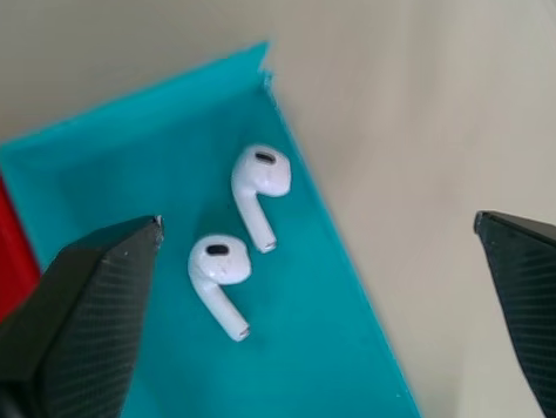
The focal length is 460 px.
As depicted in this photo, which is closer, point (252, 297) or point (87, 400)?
point (87, 400)

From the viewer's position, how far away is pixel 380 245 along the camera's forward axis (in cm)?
15.8

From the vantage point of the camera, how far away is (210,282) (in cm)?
15.0

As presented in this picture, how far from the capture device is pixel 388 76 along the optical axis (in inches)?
6.44

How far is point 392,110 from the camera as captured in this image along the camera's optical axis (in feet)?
0.533

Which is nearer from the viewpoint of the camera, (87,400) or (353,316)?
(87,400)

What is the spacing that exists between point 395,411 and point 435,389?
1.6 cm

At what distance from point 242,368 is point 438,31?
140 millimetres

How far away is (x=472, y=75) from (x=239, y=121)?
8.8 cm

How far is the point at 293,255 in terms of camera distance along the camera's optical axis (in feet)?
0.530

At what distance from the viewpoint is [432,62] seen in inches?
6.53

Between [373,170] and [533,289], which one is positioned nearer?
[533,289]

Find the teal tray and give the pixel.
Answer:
(326, 379)

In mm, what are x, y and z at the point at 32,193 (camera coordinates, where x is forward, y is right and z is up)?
(134, -70, 5)

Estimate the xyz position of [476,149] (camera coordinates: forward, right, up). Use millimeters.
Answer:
(165, 72, 22)

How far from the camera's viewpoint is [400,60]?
0.164 meters

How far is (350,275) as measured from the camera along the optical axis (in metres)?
0.160

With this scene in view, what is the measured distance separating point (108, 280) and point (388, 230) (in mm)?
107
